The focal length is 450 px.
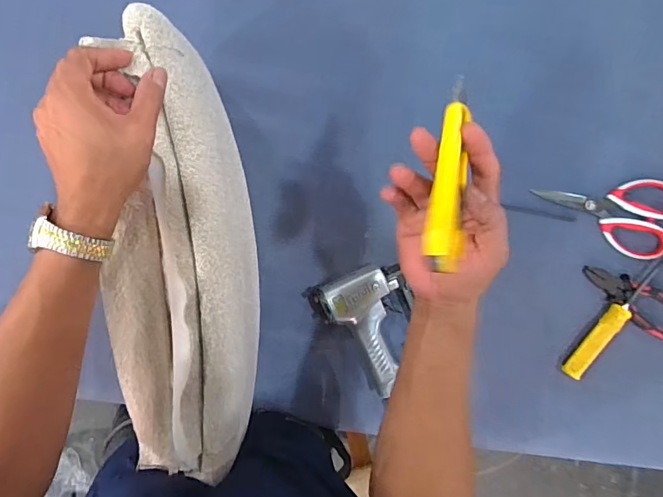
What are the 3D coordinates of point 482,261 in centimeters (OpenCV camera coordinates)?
(11.3, 0.9, 34.8)

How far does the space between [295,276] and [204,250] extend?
0.737 feet

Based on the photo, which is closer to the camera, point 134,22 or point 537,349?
point 134,22

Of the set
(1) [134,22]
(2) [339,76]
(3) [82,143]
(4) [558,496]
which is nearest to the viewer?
(3) [82,143]

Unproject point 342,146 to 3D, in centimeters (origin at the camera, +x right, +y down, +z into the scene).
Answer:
(1.3, -13.2, 57.6)

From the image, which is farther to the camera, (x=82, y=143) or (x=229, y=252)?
(x=229, y=252)

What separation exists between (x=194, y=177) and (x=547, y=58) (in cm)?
48.2

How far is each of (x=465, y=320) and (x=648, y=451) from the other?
0.504 metres

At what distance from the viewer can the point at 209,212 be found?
385mm

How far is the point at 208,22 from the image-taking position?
56.2cm

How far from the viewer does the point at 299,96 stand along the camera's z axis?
1.877 ft

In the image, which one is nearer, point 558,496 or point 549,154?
point 549,154

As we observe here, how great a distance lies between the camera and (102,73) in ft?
1.123

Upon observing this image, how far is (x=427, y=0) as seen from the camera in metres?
0.570

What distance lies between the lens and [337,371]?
0.613m

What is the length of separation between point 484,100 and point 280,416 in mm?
504

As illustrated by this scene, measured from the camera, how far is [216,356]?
39.0 cm

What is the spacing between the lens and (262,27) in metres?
0.561

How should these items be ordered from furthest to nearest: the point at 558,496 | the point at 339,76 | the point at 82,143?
the point at 558,496 → the point at 339,76 → the point at 82,143

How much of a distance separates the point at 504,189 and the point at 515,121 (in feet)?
0.291

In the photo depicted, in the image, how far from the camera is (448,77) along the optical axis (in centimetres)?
58.7

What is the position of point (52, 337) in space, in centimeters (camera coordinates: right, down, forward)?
(-19.6, 6.2, 30.1)

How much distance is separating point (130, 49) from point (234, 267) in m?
0.211
